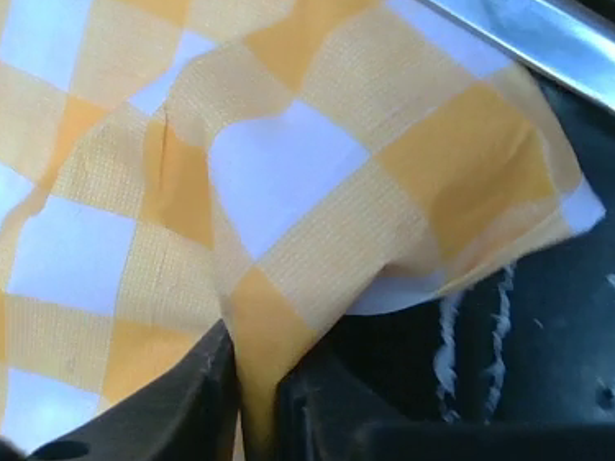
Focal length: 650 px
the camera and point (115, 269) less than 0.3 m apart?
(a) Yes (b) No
(a)
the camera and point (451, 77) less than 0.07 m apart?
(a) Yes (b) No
(b)
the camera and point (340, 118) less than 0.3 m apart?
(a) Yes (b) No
(a)
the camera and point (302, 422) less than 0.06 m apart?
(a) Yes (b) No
(b)
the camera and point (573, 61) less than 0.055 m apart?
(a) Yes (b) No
(b)
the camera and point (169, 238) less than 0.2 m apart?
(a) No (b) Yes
(b)
